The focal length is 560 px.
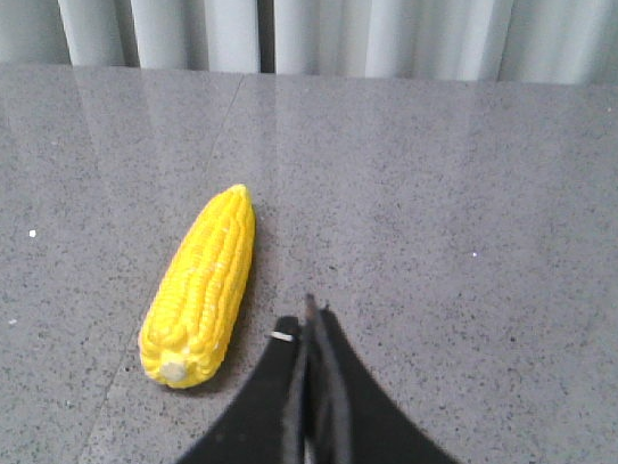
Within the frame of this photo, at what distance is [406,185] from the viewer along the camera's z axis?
1.619 feet

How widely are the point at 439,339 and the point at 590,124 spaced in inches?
14.25

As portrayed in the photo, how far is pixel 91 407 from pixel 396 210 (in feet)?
0.883

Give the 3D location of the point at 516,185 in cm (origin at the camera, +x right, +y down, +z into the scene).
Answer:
(18.2, -4.1, 49.7)

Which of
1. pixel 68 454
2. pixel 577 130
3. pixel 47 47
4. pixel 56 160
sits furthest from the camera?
pixel 47 47

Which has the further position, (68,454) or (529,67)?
(529,67)

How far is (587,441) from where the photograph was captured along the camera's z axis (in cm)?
30.5

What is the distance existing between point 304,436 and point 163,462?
0.767ft

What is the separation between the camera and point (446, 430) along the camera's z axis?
12.13 inches

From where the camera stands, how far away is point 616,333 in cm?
36.5

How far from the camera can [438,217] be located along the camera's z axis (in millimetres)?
458

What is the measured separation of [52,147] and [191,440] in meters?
0.353

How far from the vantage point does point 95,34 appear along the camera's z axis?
69.1 centimetres

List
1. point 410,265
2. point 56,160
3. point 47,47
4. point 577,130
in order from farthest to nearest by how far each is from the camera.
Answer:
1. point 47,47
2. point 577,130
3. point 56,160
4. point 410,265

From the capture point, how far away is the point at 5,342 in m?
0.347

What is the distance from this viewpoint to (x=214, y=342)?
30.3cm

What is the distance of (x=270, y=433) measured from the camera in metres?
0.074

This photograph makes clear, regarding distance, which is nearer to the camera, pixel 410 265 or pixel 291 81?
pixel 410 265

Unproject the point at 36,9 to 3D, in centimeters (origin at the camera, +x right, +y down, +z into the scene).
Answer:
(-33.9, -27.6, 68.5)

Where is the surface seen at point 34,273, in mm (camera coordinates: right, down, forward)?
(-192, 29, 394)

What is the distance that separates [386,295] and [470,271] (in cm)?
6.8

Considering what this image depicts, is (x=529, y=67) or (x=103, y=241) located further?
(x=529, y=67)

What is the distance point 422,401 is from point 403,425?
0.853ft
